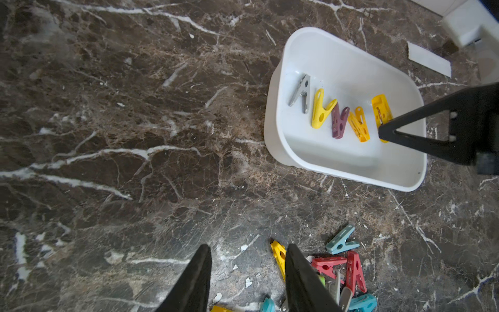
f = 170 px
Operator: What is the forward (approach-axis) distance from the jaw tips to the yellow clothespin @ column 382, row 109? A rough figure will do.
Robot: about 0.16 meters
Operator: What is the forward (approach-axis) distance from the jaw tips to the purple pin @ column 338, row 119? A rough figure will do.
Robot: about 0.20 meters
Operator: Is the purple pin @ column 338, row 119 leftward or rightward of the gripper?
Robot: right
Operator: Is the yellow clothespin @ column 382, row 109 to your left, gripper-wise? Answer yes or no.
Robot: no
